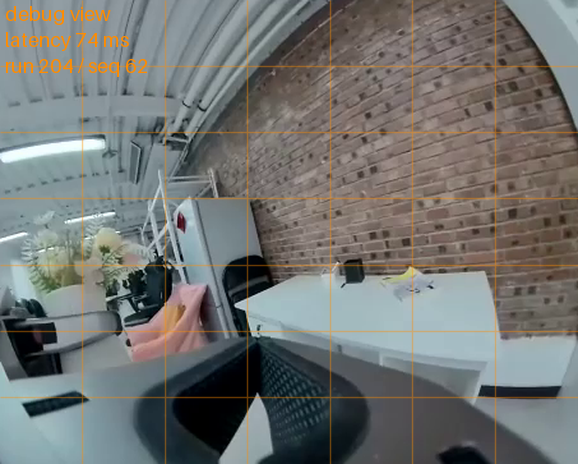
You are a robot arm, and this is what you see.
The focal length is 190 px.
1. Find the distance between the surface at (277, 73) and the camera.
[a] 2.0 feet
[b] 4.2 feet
b
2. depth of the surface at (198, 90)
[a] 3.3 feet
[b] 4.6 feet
b
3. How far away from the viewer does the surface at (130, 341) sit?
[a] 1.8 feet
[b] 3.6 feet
b
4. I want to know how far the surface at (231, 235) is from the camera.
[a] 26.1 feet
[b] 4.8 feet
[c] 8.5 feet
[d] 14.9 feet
b
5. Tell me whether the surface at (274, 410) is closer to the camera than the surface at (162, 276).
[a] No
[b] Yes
b
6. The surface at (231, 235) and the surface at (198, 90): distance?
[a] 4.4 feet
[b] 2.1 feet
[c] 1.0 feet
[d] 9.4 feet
a
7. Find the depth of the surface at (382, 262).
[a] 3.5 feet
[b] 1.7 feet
a
